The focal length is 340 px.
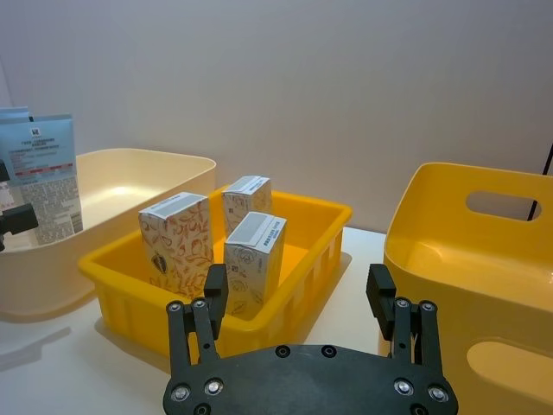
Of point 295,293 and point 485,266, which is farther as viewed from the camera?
point 485,266

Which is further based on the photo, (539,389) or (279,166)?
(279,166)

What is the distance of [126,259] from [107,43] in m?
0.446

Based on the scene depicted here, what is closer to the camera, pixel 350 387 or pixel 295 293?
pixel 350 387

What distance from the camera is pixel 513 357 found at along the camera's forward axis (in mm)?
301

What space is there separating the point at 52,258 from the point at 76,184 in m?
0.109

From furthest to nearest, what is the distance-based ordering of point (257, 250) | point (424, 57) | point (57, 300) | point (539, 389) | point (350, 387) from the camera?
point (424, 57), point (57, 300), point (539, 389), point (257, 250), point (350, 387)

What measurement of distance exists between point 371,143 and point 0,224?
414 millimetres

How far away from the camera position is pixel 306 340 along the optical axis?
1.032 ft

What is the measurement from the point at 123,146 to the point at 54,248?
400 mm

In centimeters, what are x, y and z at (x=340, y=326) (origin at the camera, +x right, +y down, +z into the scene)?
(6.0, 11.6, 33.0)

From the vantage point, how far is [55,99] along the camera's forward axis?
68.3 cm

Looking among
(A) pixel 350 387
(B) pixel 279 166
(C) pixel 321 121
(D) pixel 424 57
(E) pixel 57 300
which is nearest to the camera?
(A) pixel 350 387

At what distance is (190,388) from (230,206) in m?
0.262

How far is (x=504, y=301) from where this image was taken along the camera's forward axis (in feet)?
0.570

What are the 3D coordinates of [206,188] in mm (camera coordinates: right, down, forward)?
(-110, -28, 519)

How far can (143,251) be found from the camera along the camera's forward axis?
0.341 metres

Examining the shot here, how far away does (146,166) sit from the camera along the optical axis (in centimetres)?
62.0

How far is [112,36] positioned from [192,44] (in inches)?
6.37

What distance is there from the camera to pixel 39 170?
345mm

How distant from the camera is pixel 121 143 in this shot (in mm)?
655

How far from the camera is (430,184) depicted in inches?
17.15

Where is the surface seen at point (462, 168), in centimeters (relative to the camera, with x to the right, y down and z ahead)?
(23.0, -4.9, 42.0)
